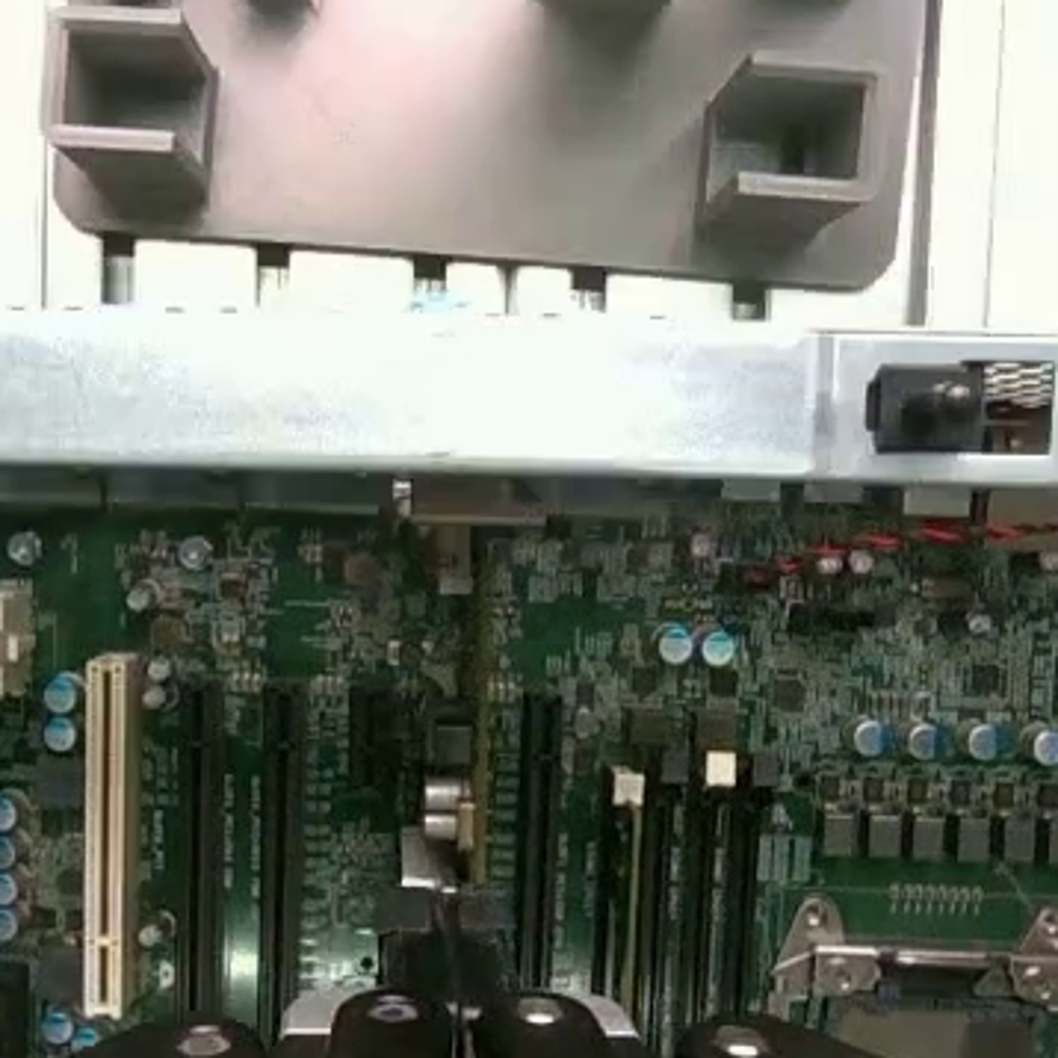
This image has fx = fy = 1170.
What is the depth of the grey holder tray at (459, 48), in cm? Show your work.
True size ~ 20.3 cm
Edge pixels: (70, 5), (916, 66)
Apparent size = sqrt((916 - 70)**2 + (66 - 5)**2) = 848 px
Depth = focal length * true size / apparent size = 1170 * 20.3 / 848 = 28.0 cm
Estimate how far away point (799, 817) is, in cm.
27.8
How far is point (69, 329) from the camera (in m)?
0.129
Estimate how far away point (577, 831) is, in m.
0.281
